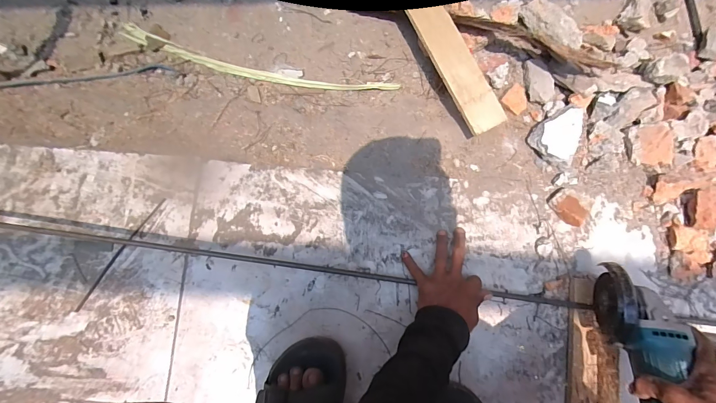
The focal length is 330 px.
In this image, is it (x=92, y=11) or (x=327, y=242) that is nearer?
(x=327, y=242)

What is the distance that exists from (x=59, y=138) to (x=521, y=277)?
799 millimetres

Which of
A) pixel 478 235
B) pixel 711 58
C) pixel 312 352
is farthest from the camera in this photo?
pixel 711 58

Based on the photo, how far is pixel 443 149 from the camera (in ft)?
1.842

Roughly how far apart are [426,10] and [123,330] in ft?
2.227

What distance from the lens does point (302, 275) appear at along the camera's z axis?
1.711 feet

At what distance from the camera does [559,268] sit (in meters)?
0.527

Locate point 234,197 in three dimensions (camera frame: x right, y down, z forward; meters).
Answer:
(-0.201, -0.007, 0.541)

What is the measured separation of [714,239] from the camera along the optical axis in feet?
1.726

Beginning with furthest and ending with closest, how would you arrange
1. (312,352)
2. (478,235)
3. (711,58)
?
(711,58) > (478,235) > (312,352)

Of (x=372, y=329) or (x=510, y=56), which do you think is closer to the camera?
(x=372, y=329)

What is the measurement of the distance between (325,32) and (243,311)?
1.749 ft

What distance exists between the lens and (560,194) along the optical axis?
529mm

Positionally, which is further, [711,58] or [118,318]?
[711,58]

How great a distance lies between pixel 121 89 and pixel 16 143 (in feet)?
0.602

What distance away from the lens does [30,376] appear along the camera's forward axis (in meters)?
0.489

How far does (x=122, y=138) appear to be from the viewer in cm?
56.7

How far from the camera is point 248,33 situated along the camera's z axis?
65.1 cm

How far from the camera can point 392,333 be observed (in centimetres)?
50.9

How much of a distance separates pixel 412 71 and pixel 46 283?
0.706 m

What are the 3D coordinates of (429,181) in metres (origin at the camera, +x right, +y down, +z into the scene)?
(0.119, -0.033, 0.550)

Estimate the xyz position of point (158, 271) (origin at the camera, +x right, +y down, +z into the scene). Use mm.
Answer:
(-314, 109, 520)

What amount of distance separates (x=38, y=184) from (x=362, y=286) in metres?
0.553
